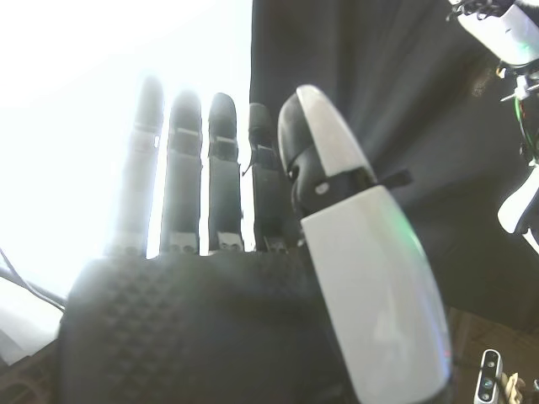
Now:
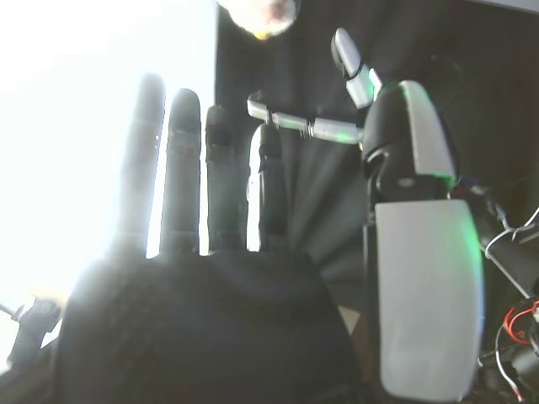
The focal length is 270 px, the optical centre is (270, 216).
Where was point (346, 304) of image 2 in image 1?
hidden
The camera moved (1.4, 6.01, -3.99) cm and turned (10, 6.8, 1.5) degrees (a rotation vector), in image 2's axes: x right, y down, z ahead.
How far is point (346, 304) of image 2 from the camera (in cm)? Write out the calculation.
Match in image 1: hidden, so can't triangulate
Estimated depth ≈ 103.3 cm
